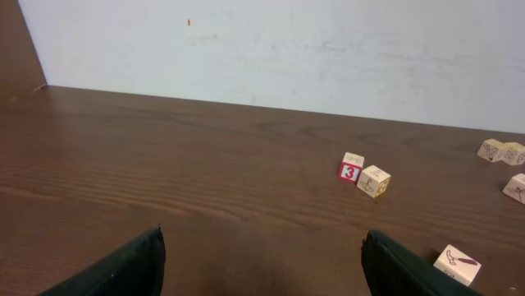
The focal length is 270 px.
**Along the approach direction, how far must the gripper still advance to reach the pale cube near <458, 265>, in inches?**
about 4.2 in

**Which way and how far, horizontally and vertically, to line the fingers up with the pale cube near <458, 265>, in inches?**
right: 7.4 in, down: 5.5 in

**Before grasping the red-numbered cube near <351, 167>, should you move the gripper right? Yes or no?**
yes

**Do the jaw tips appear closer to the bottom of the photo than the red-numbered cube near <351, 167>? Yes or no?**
yes

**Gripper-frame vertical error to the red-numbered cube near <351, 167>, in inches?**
down: 4.9 in

